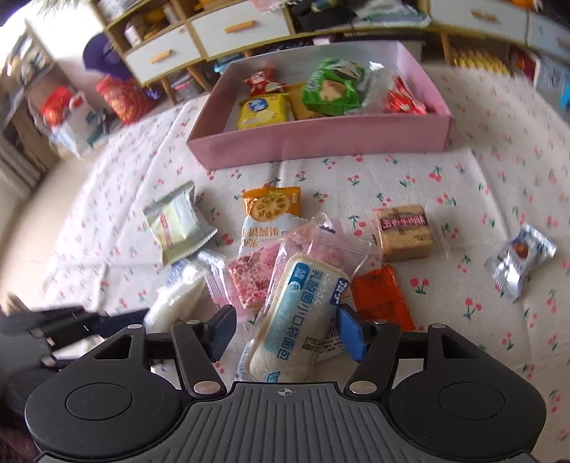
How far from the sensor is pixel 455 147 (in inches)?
8.25

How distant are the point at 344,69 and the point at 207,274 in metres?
0.24

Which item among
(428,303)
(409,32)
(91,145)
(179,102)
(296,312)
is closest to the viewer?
(296,312)

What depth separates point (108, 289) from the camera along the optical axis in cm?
23.6

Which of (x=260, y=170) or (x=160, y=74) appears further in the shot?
(x=160, y=74)

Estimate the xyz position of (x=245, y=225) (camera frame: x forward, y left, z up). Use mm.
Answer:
(205, 31, 16)

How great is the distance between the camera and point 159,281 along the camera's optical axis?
22.1 cm

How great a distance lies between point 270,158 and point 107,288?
0.22 meters

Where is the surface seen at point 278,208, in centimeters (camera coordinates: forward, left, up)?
(20.8, 0.6, 3.0)

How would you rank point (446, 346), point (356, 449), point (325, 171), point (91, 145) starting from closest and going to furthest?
point (356, 449), point (446, 346), point (325, 171), point (91, 145)

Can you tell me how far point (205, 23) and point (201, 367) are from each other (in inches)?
45.28

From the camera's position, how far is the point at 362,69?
250 millimetres

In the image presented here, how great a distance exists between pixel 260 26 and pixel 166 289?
1.02 meters

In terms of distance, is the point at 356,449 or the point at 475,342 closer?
the point at 356,449

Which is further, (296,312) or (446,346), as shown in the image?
(296,312)

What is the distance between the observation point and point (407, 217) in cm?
17.0

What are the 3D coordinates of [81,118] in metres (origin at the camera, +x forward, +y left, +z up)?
(1.150, 1.283, 0.797)

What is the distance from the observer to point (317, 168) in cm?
23.7

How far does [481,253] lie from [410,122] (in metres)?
0.12

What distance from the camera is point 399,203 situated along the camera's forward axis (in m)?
0.20

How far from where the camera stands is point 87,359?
0.185 ft

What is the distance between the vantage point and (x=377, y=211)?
0.18 meters

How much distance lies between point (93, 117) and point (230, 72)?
158.0cm
